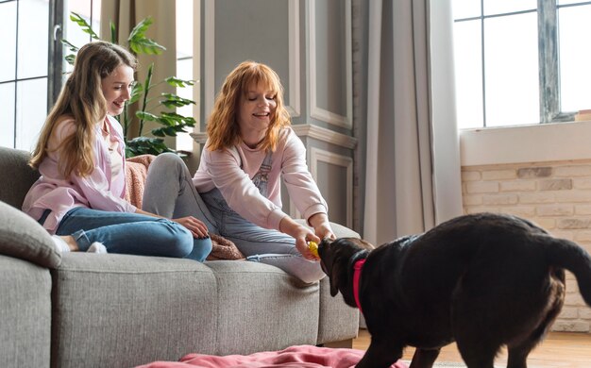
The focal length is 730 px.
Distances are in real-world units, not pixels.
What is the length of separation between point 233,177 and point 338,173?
1.78 meters

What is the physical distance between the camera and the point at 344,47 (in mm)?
4273

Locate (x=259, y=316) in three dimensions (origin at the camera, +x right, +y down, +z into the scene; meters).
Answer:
(-0.11, 0.40, 2.21)

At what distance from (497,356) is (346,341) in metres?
1.61

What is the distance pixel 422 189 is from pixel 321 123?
654mm

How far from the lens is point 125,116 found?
4.26 metres

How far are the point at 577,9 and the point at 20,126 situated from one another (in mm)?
3729

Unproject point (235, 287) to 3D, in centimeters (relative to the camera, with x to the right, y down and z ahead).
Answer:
(-17, 30, 211)

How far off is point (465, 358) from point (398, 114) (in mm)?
2764

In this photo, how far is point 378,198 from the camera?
4059 mm

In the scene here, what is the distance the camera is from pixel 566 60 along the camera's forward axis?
3945 millimetres

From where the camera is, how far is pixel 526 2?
13.2 feet

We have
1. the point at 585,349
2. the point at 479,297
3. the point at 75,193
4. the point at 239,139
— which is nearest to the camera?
the point at 479,297

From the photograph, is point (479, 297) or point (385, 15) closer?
point (479, 297)

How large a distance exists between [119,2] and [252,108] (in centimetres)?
264

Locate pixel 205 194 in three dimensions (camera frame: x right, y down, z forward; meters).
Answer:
(-0.32, 0.04, 2.62)

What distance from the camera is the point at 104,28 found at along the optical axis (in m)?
4.75

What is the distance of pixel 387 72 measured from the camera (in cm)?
412

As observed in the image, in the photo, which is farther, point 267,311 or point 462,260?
point 267,311

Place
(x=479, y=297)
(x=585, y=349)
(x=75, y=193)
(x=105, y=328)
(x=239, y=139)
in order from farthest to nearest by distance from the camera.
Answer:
(x=585, y=349)
(x=239, y=139)
(x=75, y=193)
(x=105, y=328)
(x=479, y=297)

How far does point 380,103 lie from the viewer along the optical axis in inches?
162

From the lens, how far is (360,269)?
1.63m
